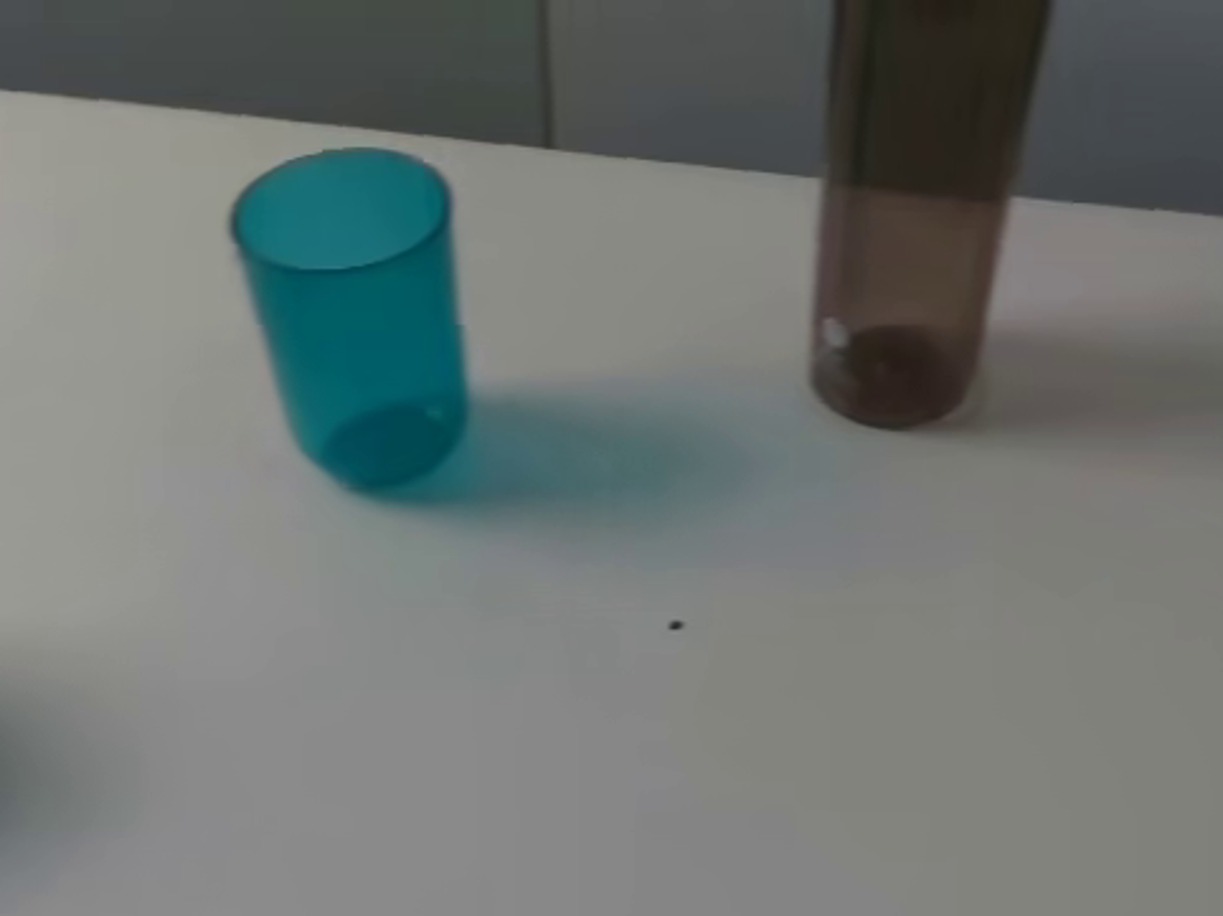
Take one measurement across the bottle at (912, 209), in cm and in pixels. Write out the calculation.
Physical size ≈ 5.8 cm
Opposite edges: (826, 203), (1003, 217)
Apparent size = √((1003 − 826)² + (217 − 203)²) = 178 px
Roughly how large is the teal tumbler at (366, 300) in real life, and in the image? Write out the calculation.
Physical size ≈ 11.5 cm
Opposite edges: (322, 152), (418, 475)
Apparent size = √((418 − 322)² + (475 − 152)²) = 337 px
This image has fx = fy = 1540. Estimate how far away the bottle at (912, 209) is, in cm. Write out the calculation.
Distance from the camera = focal length × physical size / apparent size = 1540 × 5.8 / 178 = 50.2 cm
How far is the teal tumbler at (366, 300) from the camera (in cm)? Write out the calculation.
Distance from the camera = focal length × physical size / apparent size = 1540 × 11.5 / 337 = 52.6 cm
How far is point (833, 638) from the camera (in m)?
0.500
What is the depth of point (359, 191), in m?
0.549
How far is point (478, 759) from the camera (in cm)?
46.8
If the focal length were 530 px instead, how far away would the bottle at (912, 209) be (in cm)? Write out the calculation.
Distance from the camera = focal length × physical size / apparent size = 530 × 5.8 / 178 = 17.3 cm
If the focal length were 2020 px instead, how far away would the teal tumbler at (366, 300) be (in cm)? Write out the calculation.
Distance from the camera = focal length × physical size / apparent size = 2020 × 11.5 / 337 = 68.9 cm
